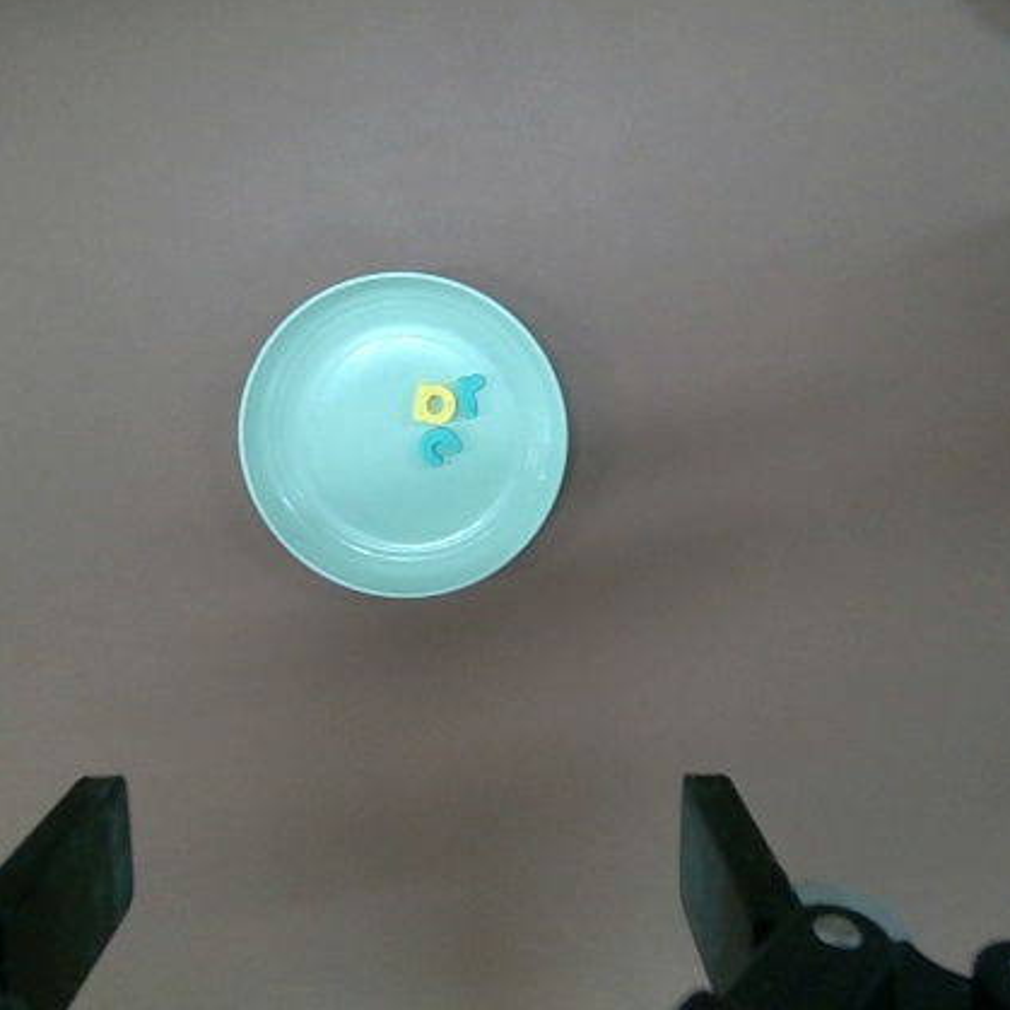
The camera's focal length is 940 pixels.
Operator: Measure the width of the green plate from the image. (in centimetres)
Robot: 19.9cm
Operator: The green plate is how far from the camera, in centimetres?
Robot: 58.9cm
